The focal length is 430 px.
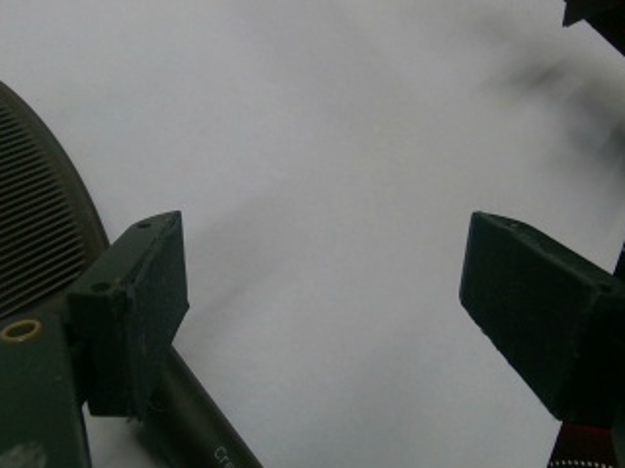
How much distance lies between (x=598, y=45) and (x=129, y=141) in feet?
1.705

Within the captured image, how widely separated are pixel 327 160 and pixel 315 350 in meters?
0.095

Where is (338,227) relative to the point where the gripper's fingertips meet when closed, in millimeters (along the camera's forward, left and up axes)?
(84, -10, 5)

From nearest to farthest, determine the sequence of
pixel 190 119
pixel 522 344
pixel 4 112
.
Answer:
pixel 522 344 < pixel 4 112 < pixel 190 119

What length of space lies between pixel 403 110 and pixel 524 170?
0.098 meters

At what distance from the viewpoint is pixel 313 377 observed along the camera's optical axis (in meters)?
0.157

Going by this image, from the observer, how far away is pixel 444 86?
297 mm

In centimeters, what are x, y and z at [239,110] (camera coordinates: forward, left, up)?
(20.1, 3.5, 5.9)

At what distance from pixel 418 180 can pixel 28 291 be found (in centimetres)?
19.1

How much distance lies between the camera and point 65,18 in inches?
7.01

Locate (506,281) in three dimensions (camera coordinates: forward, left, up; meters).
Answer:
(0.091, -0.040, -0.010)

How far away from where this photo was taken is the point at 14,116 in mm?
145

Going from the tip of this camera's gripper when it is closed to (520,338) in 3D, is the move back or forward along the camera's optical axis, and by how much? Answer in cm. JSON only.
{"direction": "back", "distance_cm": 2.5}

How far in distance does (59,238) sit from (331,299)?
10.3 centimetres

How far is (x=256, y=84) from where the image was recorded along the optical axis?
21.4 centimetres

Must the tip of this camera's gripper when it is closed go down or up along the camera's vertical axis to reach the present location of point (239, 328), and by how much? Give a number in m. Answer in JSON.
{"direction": "down", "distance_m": 0.032}

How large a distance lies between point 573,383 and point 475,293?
32 millimetres

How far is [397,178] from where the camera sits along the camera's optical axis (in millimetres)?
230

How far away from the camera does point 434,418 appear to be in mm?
173

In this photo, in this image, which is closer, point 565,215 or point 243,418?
point 243,418

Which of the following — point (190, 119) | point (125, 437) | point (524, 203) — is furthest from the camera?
point (524, 203)

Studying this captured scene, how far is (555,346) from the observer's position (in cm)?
7.8

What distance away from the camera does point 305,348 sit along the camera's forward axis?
0.528 feet

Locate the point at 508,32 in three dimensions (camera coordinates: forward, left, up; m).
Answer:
(0.392, -0.175, 0.181)

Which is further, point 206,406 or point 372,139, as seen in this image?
point 372,139

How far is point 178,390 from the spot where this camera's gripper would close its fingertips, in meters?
0.062

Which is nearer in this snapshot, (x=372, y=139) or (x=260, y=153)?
(x=260, y=153)
